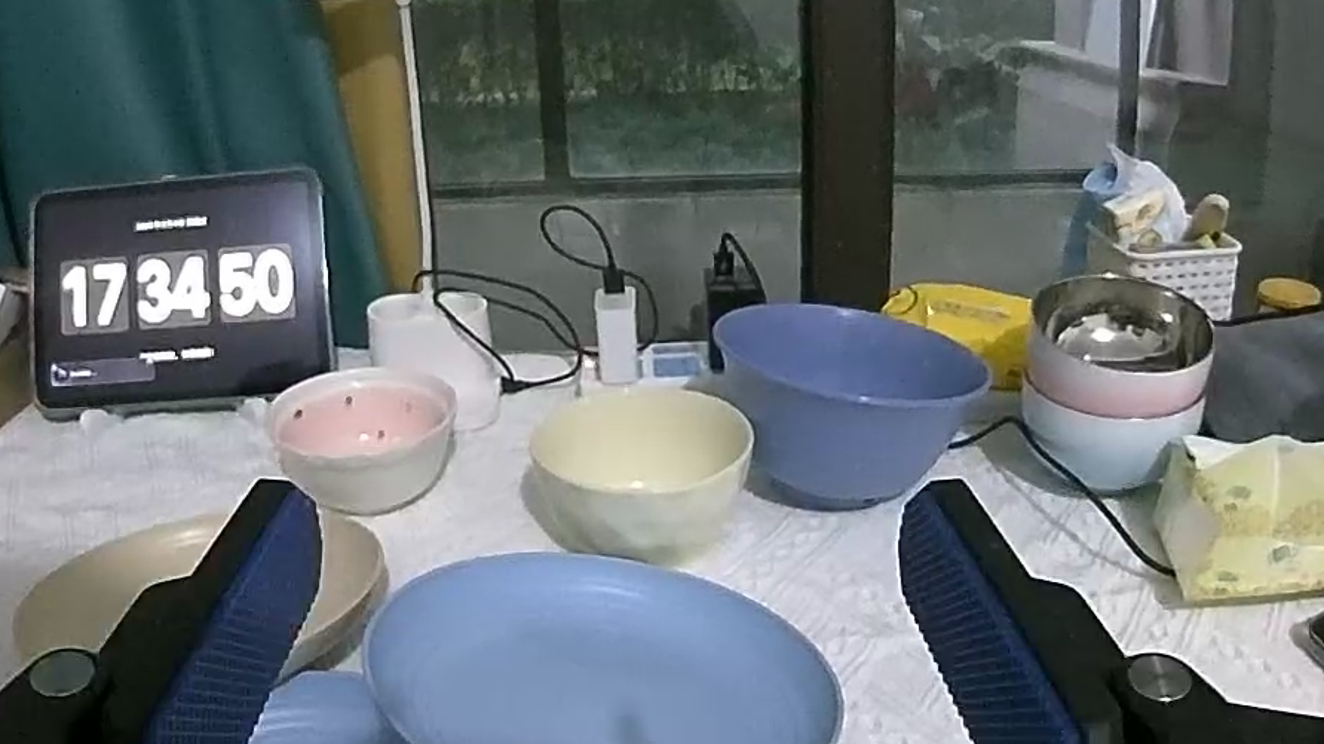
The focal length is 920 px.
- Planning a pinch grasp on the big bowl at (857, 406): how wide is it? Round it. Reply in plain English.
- Around 0.13 metres, I'd say.
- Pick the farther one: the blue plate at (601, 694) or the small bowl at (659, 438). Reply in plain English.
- The small bowl, by depth.
